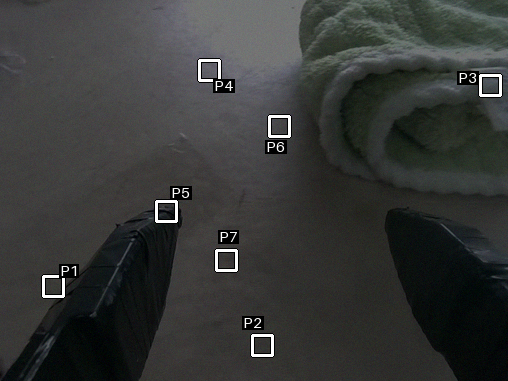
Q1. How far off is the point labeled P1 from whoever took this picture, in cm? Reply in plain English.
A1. The camera depth at the point labeled P1 is 10.4 cm.

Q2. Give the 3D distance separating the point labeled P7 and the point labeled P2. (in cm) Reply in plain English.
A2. Taking depth into account, the point labeled P7 and the point labeled P2 are 3.0 cm apart.

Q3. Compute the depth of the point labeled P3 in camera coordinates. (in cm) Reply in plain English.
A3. Measured from the camera, the point labeled P3 is 10.2 cm away.

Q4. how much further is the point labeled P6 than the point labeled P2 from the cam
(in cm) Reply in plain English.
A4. The additional distance from the camera to the point labeled P6, beyond the point labeled P2, is 5.6 cm.

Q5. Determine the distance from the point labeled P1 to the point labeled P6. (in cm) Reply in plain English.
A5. The vector from the point labeled P1 to the point labeled P6 has a length of 11.1 cm.

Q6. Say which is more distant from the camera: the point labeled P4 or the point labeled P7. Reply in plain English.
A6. Of the pair the point labeled P4 and the point labeled P7, the one farther out is the point labeled P4.

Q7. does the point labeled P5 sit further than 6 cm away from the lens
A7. yes

